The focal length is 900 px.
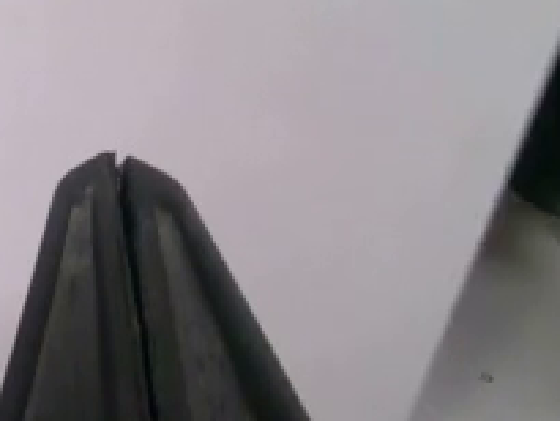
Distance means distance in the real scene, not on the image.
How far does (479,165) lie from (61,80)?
0.528 feet

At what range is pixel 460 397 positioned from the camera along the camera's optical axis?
589 mm

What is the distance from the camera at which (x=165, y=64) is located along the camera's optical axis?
0.276 meters

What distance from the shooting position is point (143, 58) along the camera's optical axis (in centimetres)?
27.2

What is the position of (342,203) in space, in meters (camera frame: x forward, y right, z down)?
(0.343, 0.020, -0.002)

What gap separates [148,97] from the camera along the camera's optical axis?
28.1 centimetres

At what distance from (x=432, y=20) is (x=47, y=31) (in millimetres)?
121

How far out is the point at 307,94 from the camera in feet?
0.995

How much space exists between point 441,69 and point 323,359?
14.4 centimetres

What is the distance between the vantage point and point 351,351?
40.6 centimetres

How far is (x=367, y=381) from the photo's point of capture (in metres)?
0.424

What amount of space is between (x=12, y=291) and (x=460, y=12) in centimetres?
17.5

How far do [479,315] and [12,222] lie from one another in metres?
0.413

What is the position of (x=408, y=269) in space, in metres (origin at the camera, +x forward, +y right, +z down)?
(0.380, 0.048, 0.024)

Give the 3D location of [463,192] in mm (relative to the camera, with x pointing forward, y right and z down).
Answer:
(360, 64, -6)

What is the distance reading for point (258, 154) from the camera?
0.313 meters

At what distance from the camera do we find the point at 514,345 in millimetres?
626
